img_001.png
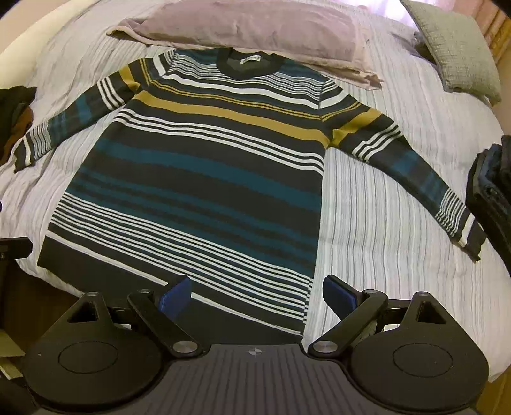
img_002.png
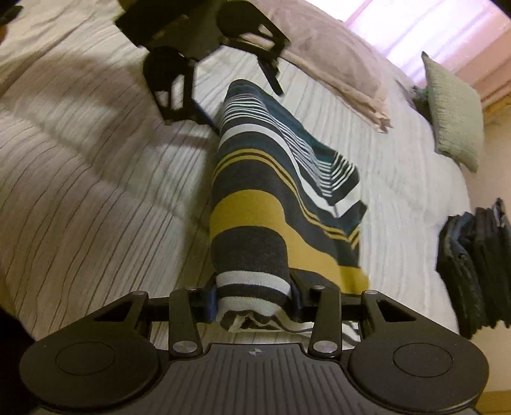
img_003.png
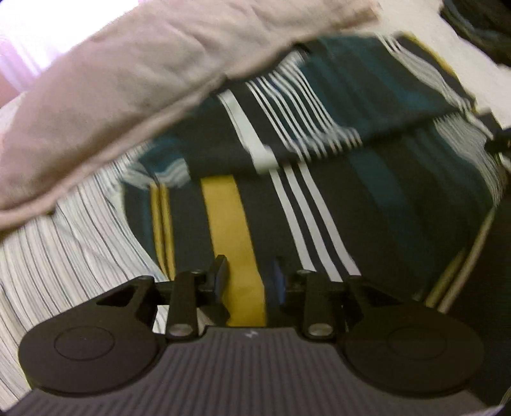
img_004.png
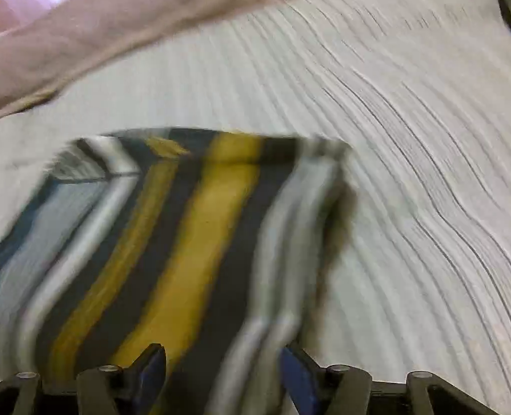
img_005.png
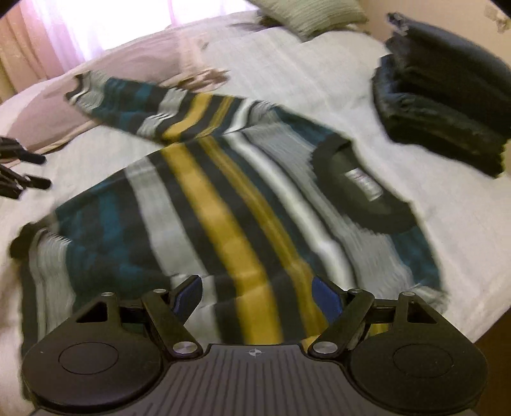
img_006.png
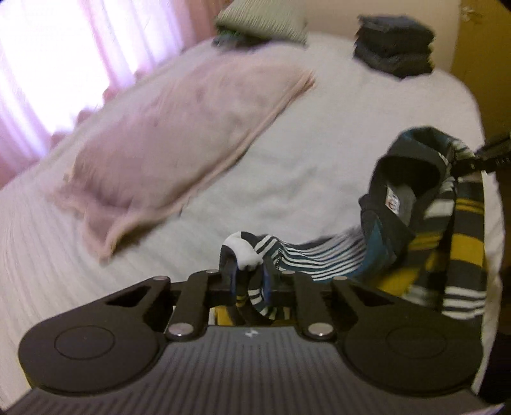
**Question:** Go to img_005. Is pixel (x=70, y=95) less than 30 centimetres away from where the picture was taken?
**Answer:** no

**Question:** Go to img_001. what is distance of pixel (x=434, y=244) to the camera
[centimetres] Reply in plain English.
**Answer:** Pixel (x=434, y=244) has a depth from the camera of 34.3 centimetres.

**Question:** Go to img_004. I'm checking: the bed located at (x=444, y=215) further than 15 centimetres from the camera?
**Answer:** yes

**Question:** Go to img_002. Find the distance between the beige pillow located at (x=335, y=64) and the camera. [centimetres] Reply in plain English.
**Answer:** In camera coordinates, the beige pillow located at (x=335, y=64) has a depth of 37.6 centimetres.

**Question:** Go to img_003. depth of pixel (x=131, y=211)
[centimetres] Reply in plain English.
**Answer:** The range from the camera to pixel (x=131, y=211) is 17.0 centimetres.

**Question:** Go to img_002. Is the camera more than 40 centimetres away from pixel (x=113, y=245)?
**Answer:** no

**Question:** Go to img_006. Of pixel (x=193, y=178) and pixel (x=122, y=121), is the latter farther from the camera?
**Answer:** yes

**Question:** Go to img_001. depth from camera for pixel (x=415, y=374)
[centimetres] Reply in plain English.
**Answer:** Measured from the camera, pixel (x=415, y=374) is 3.9 centimetres away.

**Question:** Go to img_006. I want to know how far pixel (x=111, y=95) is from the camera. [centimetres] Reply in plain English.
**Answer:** The distance between the lens and pixel (x=111, y=95) is 114.8 centimetres.

